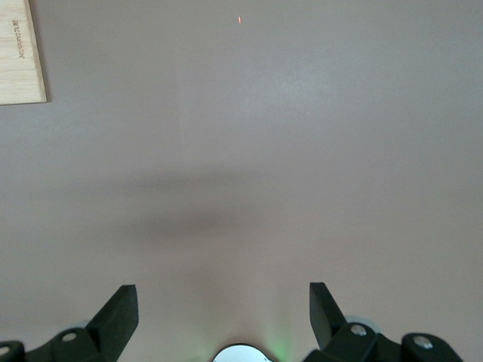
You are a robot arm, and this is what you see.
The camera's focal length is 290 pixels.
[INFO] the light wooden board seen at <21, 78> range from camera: 594mm
